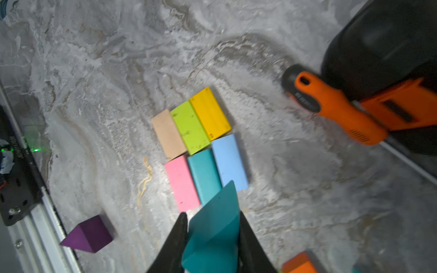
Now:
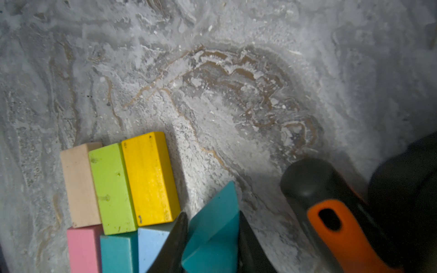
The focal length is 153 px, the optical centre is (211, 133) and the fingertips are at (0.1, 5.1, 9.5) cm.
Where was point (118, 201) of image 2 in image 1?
[195, 131]
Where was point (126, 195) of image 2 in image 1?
[200, 126]
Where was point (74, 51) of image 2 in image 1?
[142, 66]
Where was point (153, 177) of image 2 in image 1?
[213, 109]
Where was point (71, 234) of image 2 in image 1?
[168, 165]
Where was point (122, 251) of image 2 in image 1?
[205, 159]
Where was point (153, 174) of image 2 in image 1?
[213, 107]
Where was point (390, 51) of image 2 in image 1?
[311, 16]
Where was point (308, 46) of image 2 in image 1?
[274, 25]
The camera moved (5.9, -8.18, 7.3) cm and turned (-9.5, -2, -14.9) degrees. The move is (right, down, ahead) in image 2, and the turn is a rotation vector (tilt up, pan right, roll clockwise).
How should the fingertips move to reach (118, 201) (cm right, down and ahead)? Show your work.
Same point in image 1: (195, 131)
Lens distortion: small
With the camera's turn undone = (195, 131) rotated by (9.5, 2, 14.9) degrees = (204, 102)
Shift in y = 102 − 201 = -99 px
Pixels from centre = 102 − 133 = -31 px
Depth = (focal length × move down − pixels from centre × move ahead) / shift = (153 × (-8.18) − (-31) × 7.3) / (-99) = (-1251.54 − (-226.3)) / (-99) = -1025.24 / (-99) = 10.4 cm
Right of the camera ≈ -6.4 cm
Down from the camera ≈ 4.3 cm
From the fingertips = (right, down, depth) − fingertips = (-6.4, 4.3, 10.4) − (0.1, 5.1, 9.5) = (-6.5, -0.8, 0.9) cm
Would closing now pinch that exact spot? no
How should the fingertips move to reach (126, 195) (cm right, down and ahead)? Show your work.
Same point in image 1: (200, 126)
Lens distortion: small
With the camera's turn undone = (200, 126) rotated by (9.5, 2, 14.9) degrees = (211, 98)
Shift in y = 98 − 195 = -97 px
Pixels from centre = 98 − 133 = -35 px
Depth = (focal length × move down − pixels from centre × move ahead) / shift = (153 × (-8.18) − (-35) × 7.3) / (-97) = (-1251.54 − (-255.5)) / (-97) = -996.04 / (-97) = 10.3 cm
Right of the camera ≈ -5.8 cm
Down from the camera ≈ 3.9 cm
From the fingertips = (right, down, depth) − fingertips = (-5.8, 3.9, 10.3) − (0.1, 5.1, 9.5) = (-5.9, -1.2, 0.8) cm
Would closing now pinch that exact spot? no
